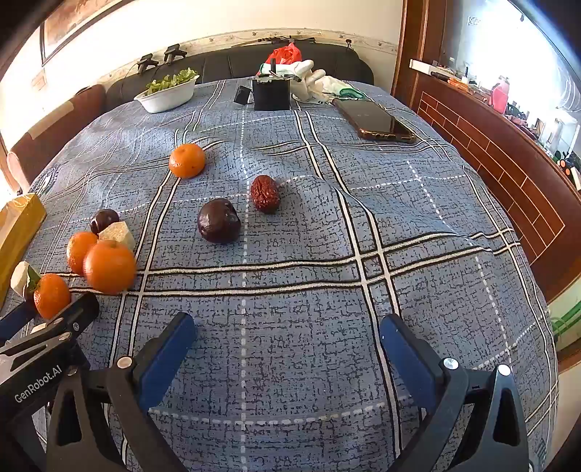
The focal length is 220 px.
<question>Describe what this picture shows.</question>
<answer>A black gripper reaches over a table with a dark striped cloth, where small orange, dark and reddish round items are scattered, with more objects at the far end.</answer>
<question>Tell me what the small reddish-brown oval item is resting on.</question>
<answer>It is resting on the dark striped tablecloth.</answer>
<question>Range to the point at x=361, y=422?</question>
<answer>About 0.075 m</answer>
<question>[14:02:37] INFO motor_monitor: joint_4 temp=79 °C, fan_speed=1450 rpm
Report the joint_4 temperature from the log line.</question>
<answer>79 °C</answer>
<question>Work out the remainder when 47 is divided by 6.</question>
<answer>5</answer>
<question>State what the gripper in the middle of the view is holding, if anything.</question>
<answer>The gripper's open jaws are not holding anything.</answer>
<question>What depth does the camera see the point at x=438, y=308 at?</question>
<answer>About 0.099 m</answer>
